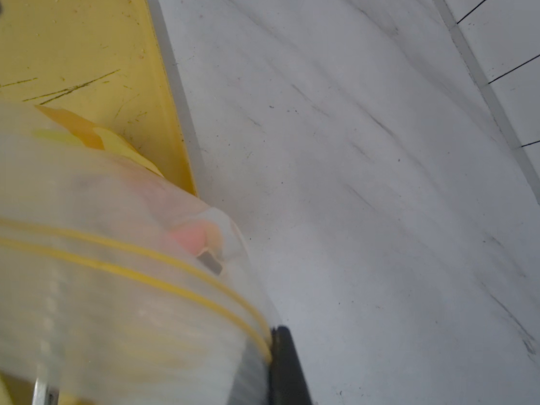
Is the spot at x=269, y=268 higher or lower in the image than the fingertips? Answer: higher
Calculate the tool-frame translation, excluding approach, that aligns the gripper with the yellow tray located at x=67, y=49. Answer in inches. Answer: left by 6.6 inches / up by 1.8 inches
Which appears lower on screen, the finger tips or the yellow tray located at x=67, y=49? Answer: the finger tips
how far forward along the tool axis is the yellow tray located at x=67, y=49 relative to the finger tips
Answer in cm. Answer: 21.3 centimetres
